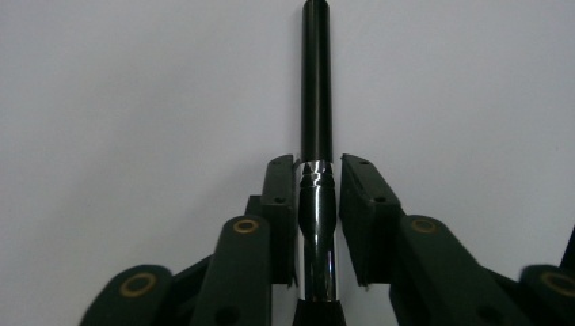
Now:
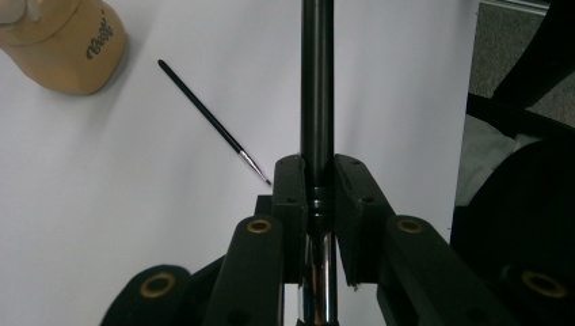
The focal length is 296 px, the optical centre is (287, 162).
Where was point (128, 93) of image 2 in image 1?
out of view
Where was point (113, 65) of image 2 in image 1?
out of view
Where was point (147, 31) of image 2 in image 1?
out of view
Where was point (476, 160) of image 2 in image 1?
out of view
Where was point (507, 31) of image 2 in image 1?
out of view
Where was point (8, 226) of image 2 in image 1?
out of view
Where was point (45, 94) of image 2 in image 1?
out of view
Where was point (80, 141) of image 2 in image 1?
out of view
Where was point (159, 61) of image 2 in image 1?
out of view
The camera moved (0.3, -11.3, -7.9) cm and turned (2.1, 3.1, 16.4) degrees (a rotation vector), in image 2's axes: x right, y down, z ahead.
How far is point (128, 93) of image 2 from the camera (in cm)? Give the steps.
Same point in image 1: out of view, so can't triangulate
Depth: about 24.9 cm
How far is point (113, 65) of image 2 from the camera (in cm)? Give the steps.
Same point in image 1: out of view, so can't triangulate
Depth: about 24.5 cm
